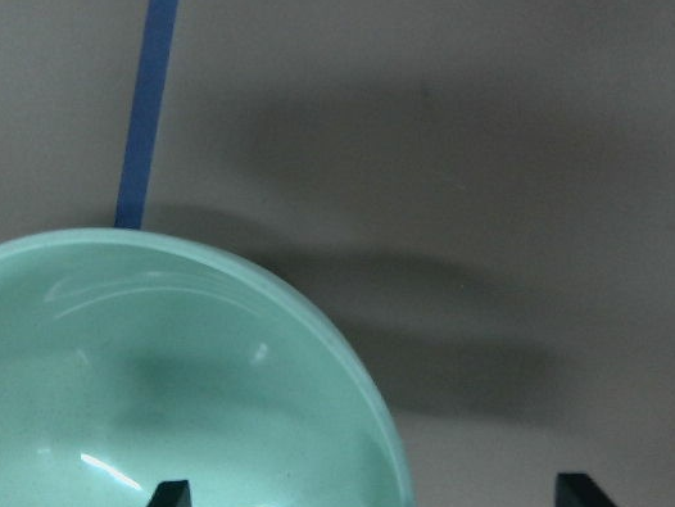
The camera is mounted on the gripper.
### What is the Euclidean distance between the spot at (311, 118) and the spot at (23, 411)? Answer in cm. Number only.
13.3

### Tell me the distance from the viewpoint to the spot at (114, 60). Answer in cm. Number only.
19.5

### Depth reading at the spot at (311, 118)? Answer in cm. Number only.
19.3

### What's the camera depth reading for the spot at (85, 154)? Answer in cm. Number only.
20.1

